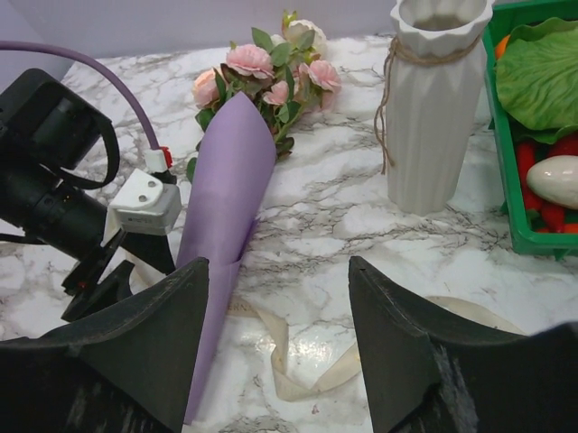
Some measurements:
[request] Fill the blank with right or left so the sentence is incorrect for the camera view: 'The gripper is not to the ___ of the whitish vase.'
[reply] left
[request] If the image gets a direction arrow showing which way the whitish vase must move to reach the gripper, does it point right or left?
[reply] left
